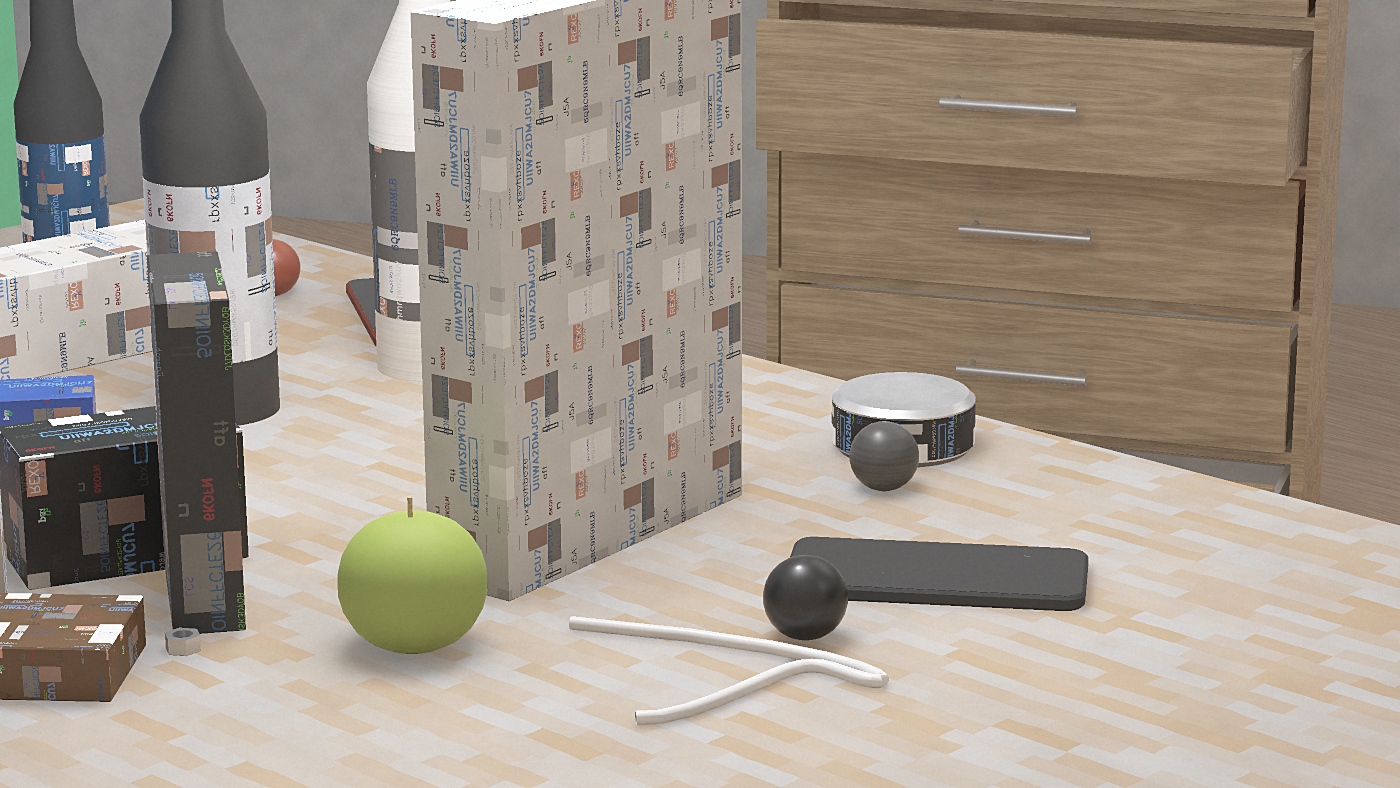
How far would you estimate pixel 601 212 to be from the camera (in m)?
1.636

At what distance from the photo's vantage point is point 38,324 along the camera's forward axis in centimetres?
200.8

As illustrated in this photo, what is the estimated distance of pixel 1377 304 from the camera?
14.990ft

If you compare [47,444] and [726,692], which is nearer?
[726,692]

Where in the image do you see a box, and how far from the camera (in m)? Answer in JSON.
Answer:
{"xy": [87, 497], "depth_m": 1.649}

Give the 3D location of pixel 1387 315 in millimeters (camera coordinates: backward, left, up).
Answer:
(-4525, -989, 113)

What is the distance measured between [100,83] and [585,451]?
12.004 feet

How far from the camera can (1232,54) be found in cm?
317.9

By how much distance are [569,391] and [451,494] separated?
8.1cm

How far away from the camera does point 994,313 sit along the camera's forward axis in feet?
11.281

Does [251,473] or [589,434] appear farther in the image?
[251,473]

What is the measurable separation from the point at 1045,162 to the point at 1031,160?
0.015 meters

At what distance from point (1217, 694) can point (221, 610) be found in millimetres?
497

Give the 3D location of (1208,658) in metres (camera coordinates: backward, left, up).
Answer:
(-1.552, -0.251, -0.130)

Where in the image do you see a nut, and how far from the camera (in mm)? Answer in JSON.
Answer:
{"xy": [182, 641], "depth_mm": 1559}

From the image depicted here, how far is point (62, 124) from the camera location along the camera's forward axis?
7.022 feet

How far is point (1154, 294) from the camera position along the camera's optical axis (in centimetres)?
337.3

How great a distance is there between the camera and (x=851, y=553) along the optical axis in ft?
5.492

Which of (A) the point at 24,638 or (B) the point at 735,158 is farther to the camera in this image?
(B) the point at 735,158
